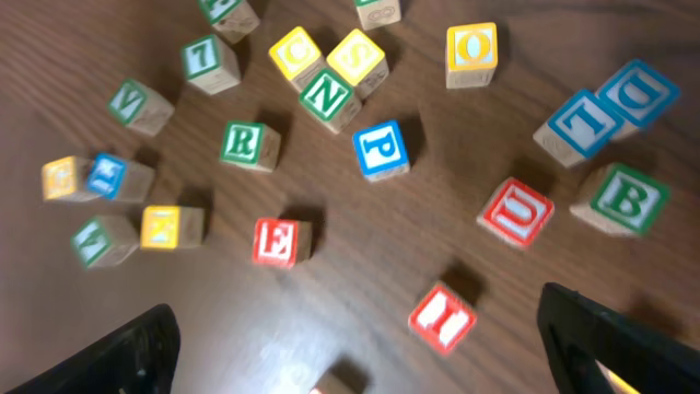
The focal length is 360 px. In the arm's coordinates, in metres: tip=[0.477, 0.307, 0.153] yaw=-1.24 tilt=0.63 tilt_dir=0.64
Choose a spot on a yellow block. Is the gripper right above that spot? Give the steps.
Yellow block: pixel (473, 43)
Spot straight below the gripper: (396, 283)
Offset right in the image ~ 0.054 m
Offset up in the image ~ 0.149 m
Image right, in the arm's axes = (cos(yaw), sin(yaw)) = (cos(-1.24), sin(-1.24)) = (0.325, -0.946)
Image up, in the arm's axes = (-sin(yaw), cos(yaw)) = (0.946, 0.325)
Move = offset right * image right + offset up * image up = 0.054 * (0.325, -0.946) + 0.149 * (0.946, 0.325) = (0.159, -0.003) m
Goal = tip + move = (0.477, 0.307) + (0.159, -0.003) = (0.636, 0.304) m
Length of the move = sqrt(0.159**2 + (-0.003)**2) = 0.159 m
Lined up (within 0.02 m)? 0.159 >= 0.02, so no
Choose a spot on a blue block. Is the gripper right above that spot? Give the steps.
Blue block: pixel (383, 157)
Spot straight below the gripper: (396, 283)
Offset right in the image ~ -0.004 m
Offset up in the image ~ 0.081 m
Image right, in the arm's axes = (cos(yaw), sin(yaw)) = (cos(-1.24), sin(-1.24)) = (0.325, -0.946)
Image up, in the arm's axes = (-sin(yaw), cos(yaw)) = (0.946, 0.325)
Move = offset right * image right + offset up * image up = -0.004 * (0.325, -0.946) + 0.081 * (0.946, 0.325) = (0.075, 0.030) m
Goal = tip + move = (0.477, 0.307) + (0.075, 0.030) = (0.552, 0.337) m
Length of the move = sqrt(0.075**2 + 0.030**2) = 0.081 m
Lined up (within 0.02 m)? 0.081 >= 0.02, so no
